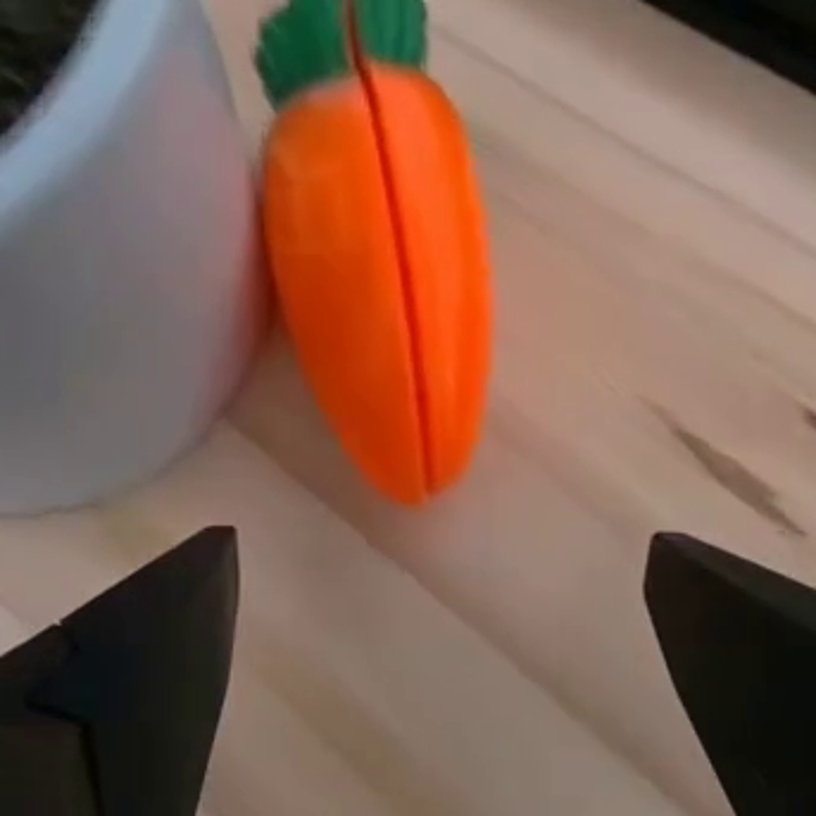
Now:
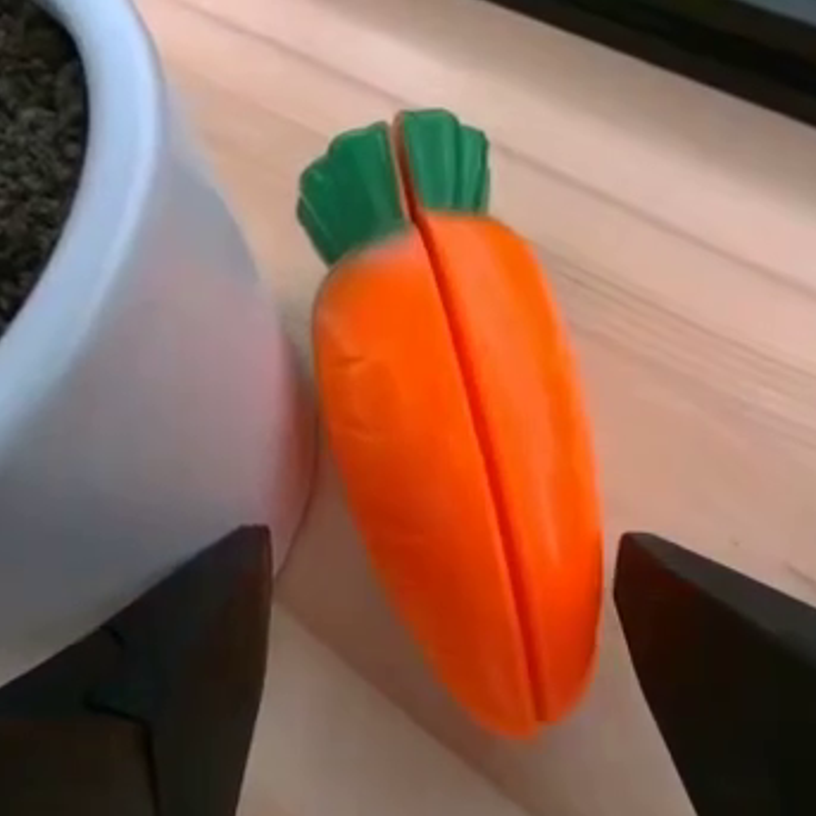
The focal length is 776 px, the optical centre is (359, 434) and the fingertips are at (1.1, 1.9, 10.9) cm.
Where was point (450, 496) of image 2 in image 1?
[370, 306]
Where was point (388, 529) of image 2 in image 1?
[316, 328]
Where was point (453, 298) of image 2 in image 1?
[385, 136]
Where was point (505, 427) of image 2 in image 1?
[419, 246]
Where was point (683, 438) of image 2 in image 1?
[569, 291]
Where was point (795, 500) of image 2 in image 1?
[656, 348]
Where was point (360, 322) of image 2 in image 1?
[305, 150]
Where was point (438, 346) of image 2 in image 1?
[370, 177]
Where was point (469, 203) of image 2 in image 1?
[408, 58]
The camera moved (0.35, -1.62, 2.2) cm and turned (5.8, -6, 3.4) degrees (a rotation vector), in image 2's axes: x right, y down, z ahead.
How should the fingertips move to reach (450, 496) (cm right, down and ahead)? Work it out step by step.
Match in image 1: (370, 306)
Lens distortion: small
Corrected for the turn = (370, 306) rotated by (-5.8, 6, -3.4) degrees = (446, 382)
Parallax in y = 382 - 496 = -114 px
Pixels from centre = 382 - 434 = -52 px
Depth = (focal length · move down - pixels from centre · move ahead) / parallax = (776 · (-1.62) - (-52) · 2.2) / (-114) = (-1257.12 - (-114.4)) / (-114) = -1142.72 / (-114) = 10.0 cm
Right of the camera = (x - centre x) · depth / focal length = (450 - 359) · 10.0 / 776 = 1.2 cm
Down from the camera = (y - centre y) · depth / focal length = (496 - 434) · 10.0 / 776 = 0.8 cm
Offset = (right, down, depth) - fingertips = (1.2, 0.8, 10.0) - (1.1, 1.9, 10.9) = (0.1, -1.1, -0.9) cm
Would the fingertips close on that exact spot? maybe
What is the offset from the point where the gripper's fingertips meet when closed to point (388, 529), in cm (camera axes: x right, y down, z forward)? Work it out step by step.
Match in image 1: (316, 328)
Lens distortion: small
Corrected for the turn = (316, 328) rotated by (-5.8, 6, -3.4) degrees = (394, 408)
Parallax in y = 408 - 529 = -121 px
Pixels from centre = 408 - 434 = -26 px
Depth = (focal length · move down - pixels from centre · move ahead) / parallax = (776 · (-1.62) - (-26) · 2.2) / (-121) = (-1257.12 - (-57.2)) / (-121) = -1199.92 / (-121) = 9.9 cm
Right of the camera = (x - centre x) · depth / focal length = (388 - 359) · 9.9 / 776 = 0.4 cm
Down from the camera = (y - centre y) · depth / focal length = (529 - 434) · 9.9 / 776 = 1.2 cm
Offset = (right, down, depth) - fingertips = (0.4, 1.2, 9.9) - (1.1, 1.9, 10.9) = (-0.7, -0.7, -1.0) cm
Would the fingertips close on that exact spot? yes
